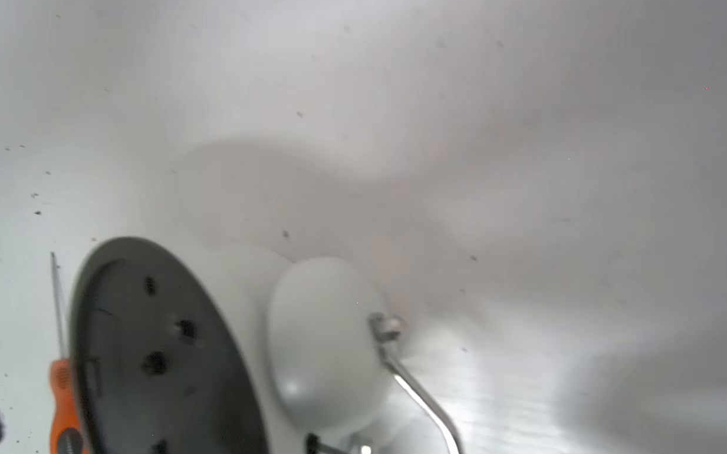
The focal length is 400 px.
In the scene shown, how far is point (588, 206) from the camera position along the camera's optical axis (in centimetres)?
10.3

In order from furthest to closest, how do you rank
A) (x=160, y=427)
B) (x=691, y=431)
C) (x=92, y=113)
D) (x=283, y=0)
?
1. (x=92, y=113)
2. (x=283, y=0)
3. (x=160, y=427)
4. (x=691, y=431)

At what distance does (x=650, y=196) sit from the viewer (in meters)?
0.097

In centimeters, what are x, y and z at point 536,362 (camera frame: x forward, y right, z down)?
(11.1, 4.8, 3.6)

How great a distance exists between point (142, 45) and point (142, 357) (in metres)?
0.141

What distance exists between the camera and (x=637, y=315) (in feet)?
0.327

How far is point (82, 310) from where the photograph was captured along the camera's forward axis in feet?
0.455

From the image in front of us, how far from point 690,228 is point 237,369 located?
0.111 meters

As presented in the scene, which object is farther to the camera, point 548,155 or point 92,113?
point 92,113

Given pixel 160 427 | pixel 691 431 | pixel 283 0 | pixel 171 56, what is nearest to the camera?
pixel 691 431

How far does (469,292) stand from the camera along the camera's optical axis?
0.119 meters

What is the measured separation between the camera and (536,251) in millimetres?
109

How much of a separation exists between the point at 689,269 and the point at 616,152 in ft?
0.096

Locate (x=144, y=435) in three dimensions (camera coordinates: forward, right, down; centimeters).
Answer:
(12.5, -7.5, 6.7)

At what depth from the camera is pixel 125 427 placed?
0.430 ft

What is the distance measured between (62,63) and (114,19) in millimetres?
65

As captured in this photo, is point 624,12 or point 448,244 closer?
point 624,12

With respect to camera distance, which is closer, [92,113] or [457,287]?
[457,287]

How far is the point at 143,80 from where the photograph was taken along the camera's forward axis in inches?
7.52

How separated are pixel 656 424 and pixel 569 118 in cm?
7.4

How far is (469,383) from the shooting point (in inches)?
4.78

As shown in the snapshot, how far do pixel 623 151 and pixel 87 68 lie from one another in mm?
253

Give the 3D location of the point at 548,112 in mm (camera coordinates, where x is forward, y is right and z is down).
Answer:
(106, 46, -26)
